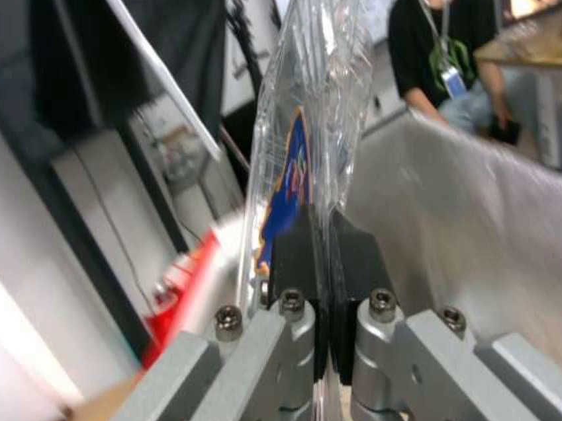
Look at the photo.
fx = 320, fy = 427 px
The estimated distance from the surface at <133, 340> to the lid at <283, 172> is 90 centimetres.
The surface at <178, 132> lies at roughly 237 centimetres from the camera.
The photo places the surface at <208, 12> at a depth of 112 centimetres.
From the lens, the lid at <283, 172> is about 17 centimetres away.
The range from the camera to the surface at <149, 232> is 127 centimetres.
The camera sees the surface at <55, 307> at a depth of 78 centimetres.
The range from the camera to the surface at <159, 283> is 120 centimetres.
